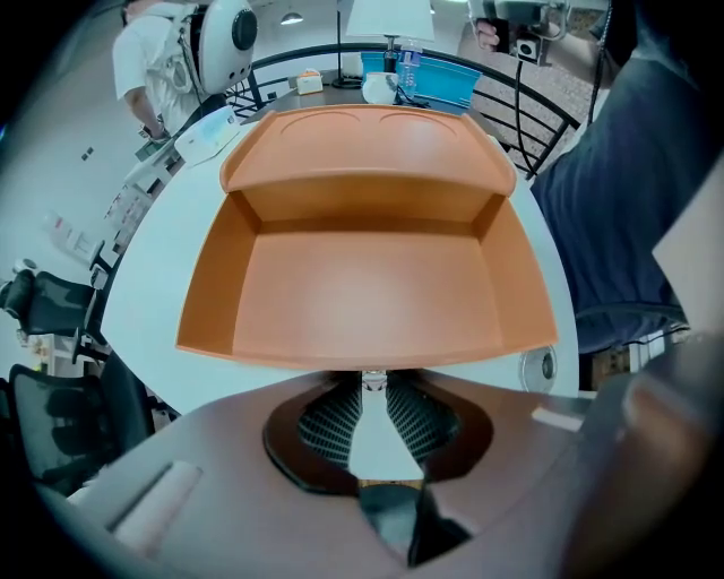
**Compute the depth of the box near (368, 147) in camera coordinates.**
134 mm.

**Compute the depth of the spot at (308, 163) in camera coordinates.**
131 mm.

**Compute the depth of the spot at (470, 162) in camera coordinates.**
127 mm.

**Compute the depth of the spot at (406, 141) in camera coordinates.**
136 mm.

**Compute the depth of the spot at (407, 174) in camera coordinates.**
125 mm.

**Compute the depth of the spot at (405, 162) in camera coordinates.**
127 mm.

